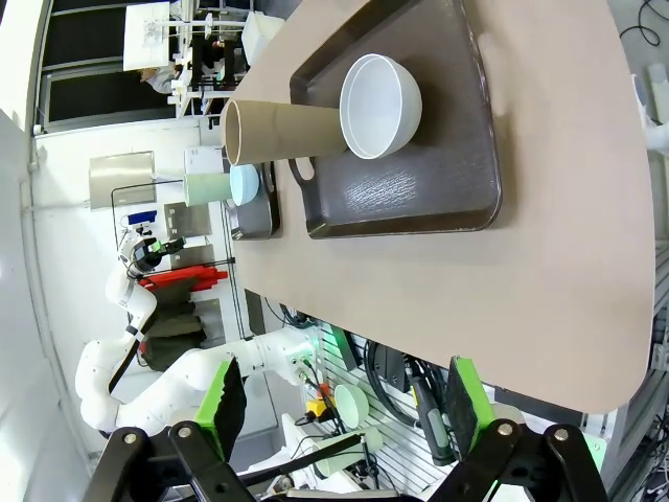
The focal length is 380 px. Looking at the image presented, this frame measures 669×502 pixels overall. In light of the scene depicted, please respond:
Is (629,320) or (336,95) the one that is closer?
(629,320)

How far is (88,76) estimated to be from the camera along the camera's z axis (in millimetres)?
3319

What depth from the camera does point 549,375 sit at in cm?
29.6

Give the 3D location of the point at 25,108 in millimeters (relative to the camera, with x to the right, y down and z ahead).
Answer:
(-3180, -1523, 2724)

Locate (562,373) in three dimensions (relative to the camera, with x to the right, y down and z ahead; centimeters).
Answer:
(20.0, 10.3, 28.4)

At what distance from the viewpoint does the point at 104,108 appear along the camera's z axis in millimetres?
3453

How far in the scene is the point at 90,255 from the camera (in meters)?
3.426

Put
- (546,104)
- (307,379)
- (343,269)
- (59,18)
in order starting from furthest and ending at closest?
(59,18), (307,379), (343,269), (546,104)

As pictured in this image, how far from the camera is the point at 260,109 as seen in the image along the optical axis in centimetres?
44.3

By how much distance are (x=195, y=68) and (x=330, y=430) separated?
2.824 m

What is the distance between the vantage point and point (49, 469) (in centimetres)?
219.1

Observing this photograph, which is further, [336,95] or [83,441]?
[83,441]

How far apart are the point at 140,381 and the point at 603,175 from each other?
4.577 meters

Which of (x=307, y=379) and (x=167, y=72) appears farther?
(x=167, y=72)

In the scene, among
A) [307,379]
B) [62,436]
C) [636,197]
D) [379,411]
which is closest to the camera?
[636,197]

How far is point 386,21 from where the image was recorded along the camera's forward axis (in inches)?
15.87

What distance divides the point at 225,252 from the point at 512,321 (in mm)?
4127

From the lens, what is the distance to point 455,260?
390 millimetres

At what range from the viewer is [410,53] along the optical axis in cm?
38.2

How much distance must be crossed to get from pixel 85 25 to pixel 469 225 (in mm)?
5070

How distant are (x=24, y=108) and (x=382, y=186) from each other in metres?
4.194

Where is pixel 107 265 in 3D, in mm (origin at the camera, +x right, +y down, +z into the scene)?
(-2423, 85, 3522)

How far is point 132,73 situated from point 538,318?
184.35 inches
